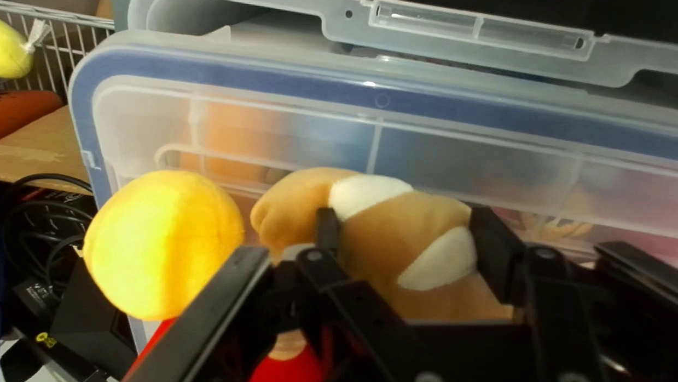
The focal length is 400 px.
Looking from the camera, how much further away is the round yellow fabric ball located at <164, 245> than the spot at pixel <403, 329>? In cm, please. 7.4
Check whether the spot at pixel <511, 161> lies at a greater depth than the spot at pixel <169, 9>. No
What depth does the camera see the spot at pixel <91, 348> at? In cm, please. 39.5
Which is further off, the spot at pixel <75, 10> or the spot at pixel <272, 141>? spot at pixel <75, 10>
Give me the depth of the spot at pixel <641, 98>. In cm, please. 21.2
